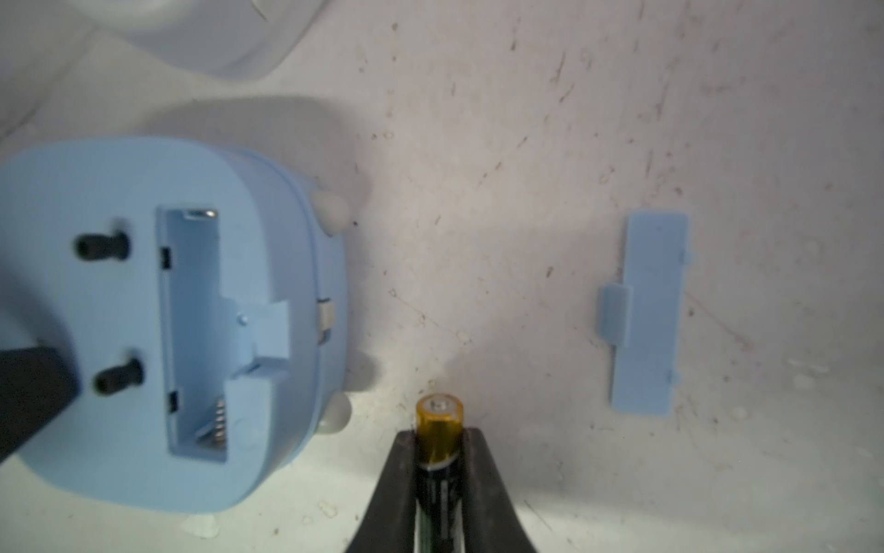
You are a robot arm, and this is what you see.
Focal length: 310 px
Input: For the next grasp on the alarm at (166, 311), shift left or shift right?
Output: Left
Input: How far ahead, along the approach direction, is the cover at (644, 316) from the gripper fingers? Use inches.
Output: 0.6 in
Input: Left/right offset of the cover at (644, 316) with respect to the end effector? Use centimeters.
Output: 6.2 cm to the right
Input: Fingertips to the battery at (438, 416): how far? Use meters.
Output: 0.016 m
